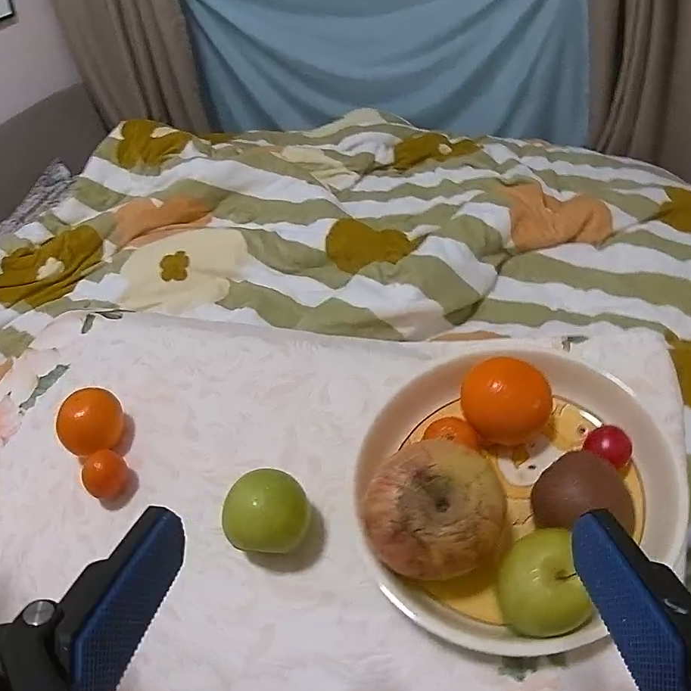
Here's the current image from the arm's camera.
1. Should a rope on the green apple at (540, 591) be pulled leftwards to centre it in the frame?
yes
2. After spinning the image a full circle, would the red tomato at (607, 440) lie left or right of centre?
right
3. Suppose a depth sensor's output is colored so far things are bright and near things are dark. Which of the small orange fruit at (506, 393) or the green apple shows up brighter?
the small orange fruit
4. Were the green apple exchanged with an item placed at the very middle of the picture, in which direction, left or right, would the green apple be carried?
left
